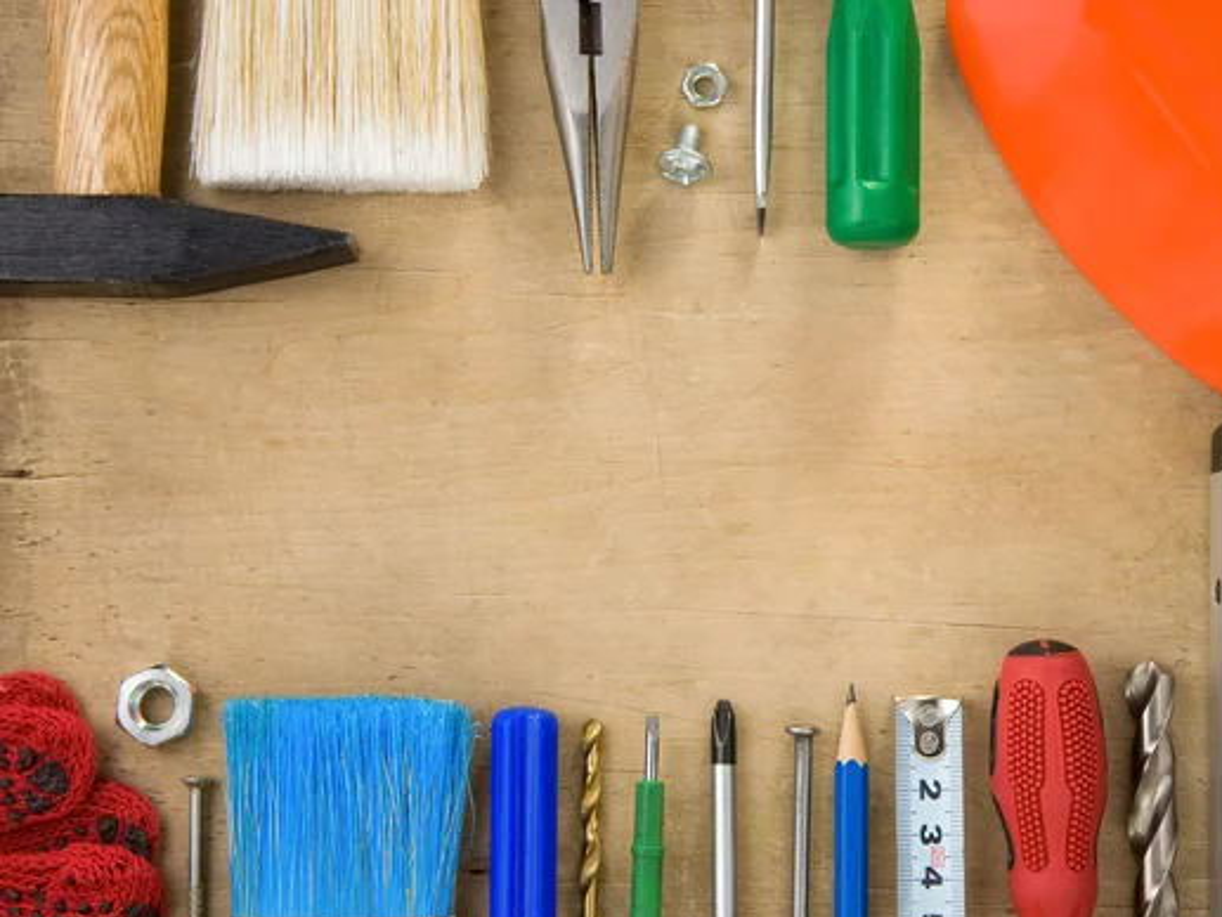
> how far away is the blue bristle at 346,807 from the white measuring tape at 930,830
They're about 131 millimetres apart.
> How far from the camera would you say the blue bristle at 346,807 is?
554 millimetres, roughly.
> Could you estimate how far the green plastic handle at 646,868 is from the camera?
The green plastic handle at 646,868 sits about 566 millimetres away.
